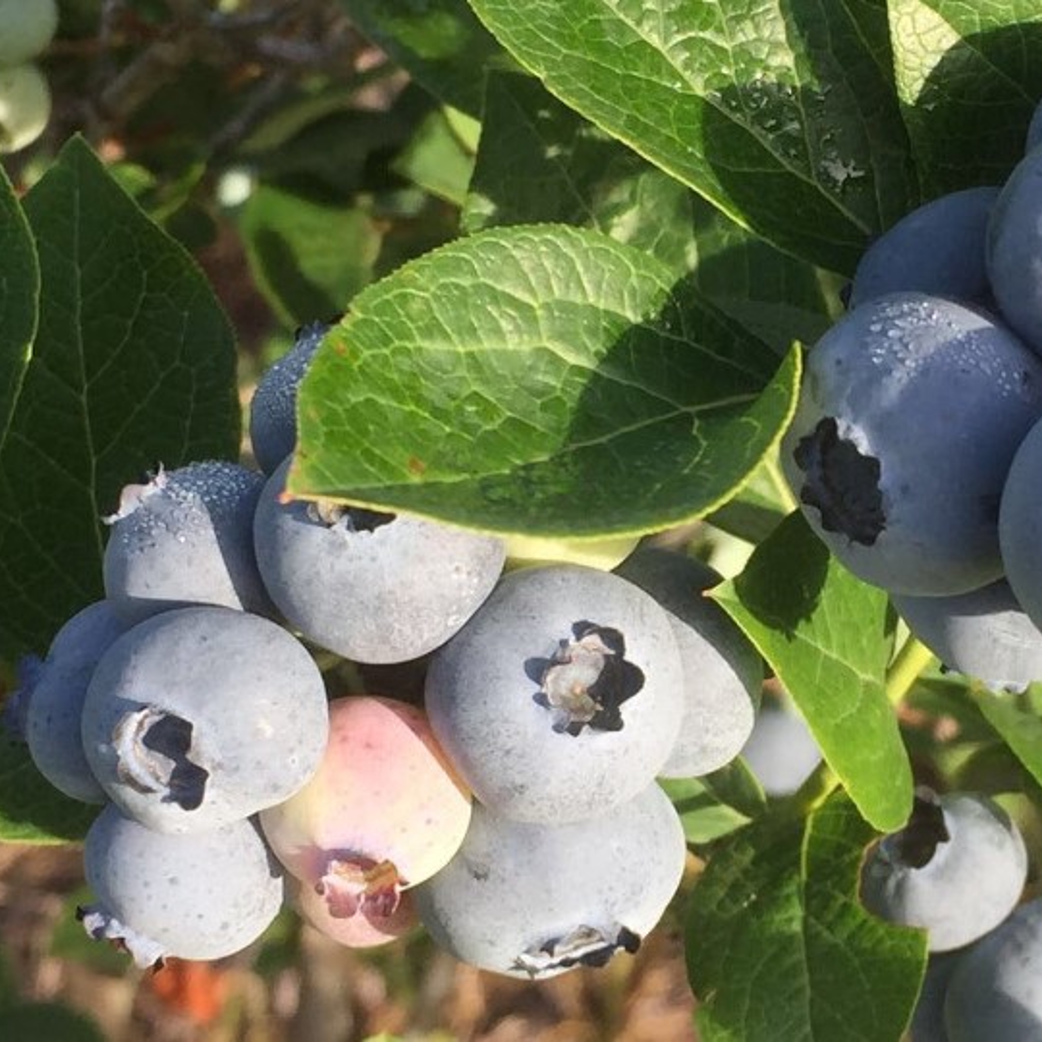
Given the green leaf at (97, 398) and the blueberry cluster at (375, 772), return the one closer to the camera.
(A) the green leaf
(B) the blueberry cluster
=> B
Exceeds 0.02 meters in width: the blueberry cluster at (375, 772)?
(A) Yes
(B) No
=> A
